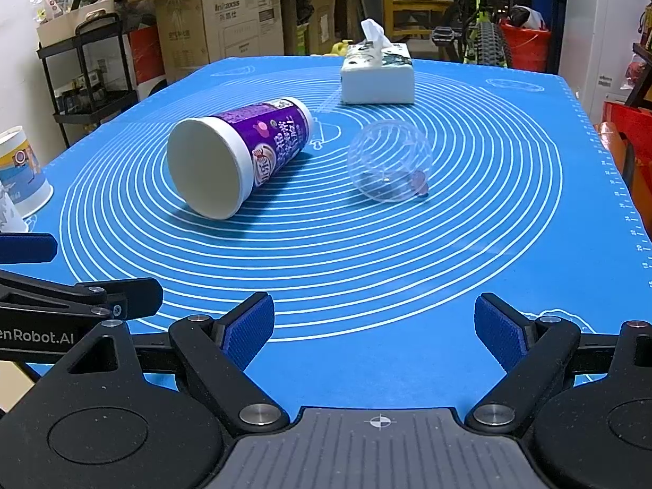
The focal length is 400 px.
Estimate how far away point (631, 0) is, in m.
1.054
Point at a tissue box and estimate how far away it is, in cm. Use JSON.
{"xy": [368, 80], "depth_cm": 45.8}
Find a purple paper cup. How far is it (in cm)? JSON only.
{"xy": [220, 157], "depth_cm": 25.5}
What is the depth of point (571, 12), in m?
1.539
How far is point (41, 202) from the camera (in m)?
0.302
